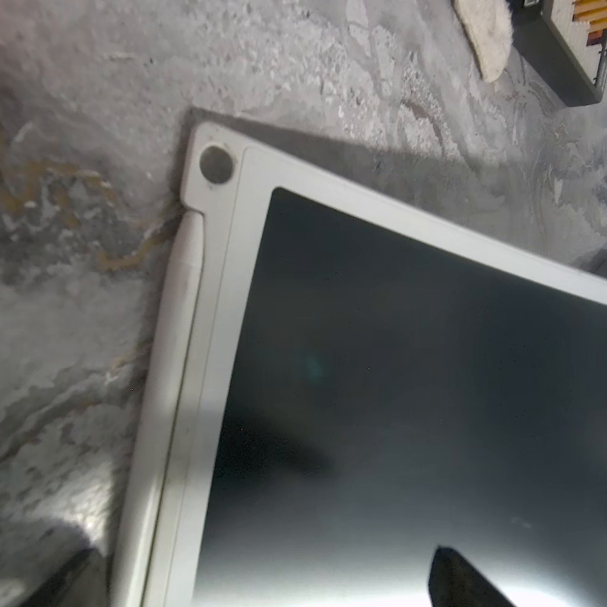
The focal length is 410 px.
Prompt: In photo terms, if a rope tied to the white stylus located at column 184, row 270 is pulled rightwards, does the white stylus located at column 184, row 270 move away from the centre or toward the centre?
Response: toward the centre

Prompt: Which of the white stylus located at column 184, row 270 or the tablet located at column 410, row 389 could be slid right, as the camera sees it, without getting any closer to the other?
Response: the tablet

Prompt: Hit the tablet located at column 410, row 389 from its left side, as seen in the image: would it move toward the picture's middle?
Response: no

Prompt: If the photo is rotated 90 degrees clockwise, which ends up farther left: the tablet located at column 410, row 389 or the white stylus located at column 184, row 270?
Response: the tablet

